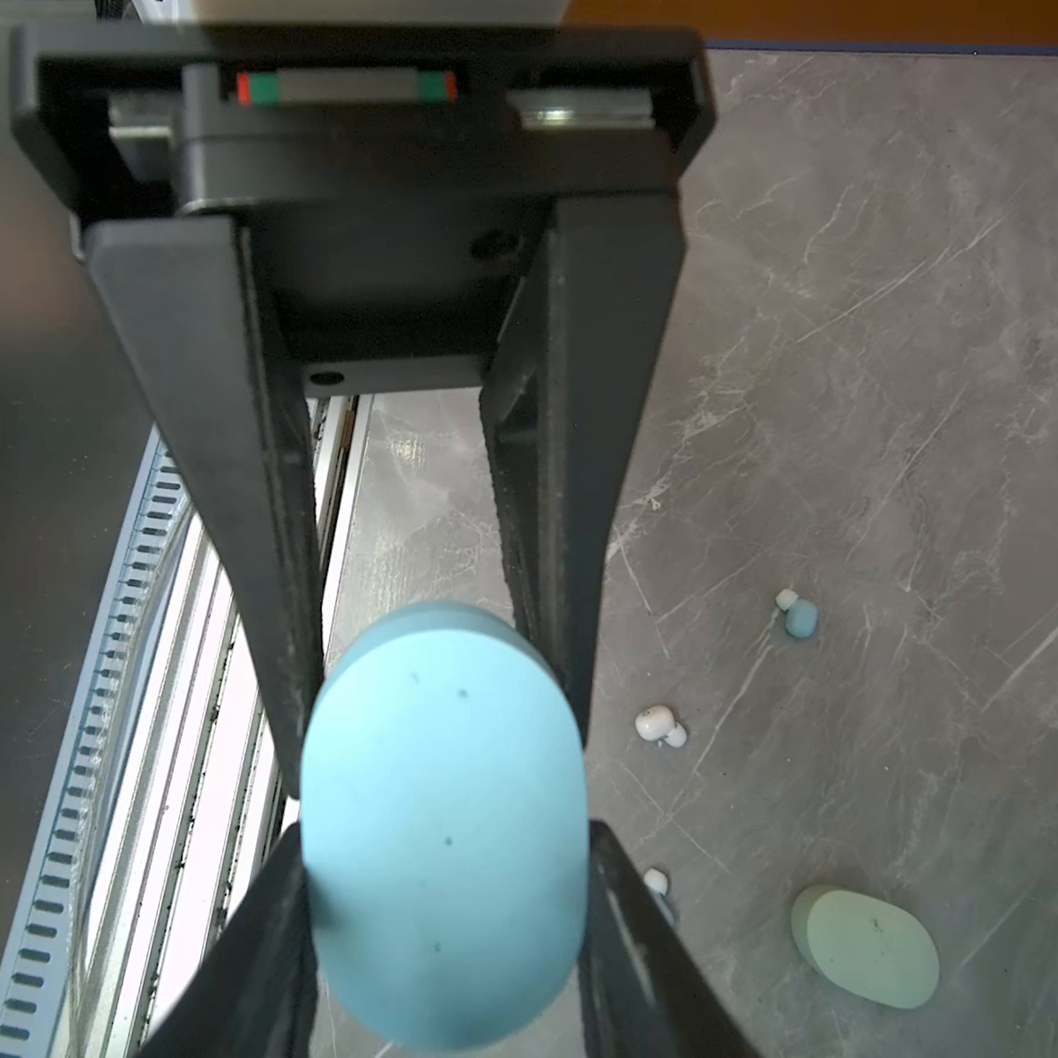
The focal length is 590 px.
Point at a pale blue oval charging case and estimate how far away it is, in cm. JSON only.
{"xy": [443, 773], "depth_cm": 7.6}
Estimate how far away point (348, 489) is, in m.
0.40
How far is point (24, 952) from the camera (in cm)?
32.4
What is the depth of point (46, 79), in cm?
7.9
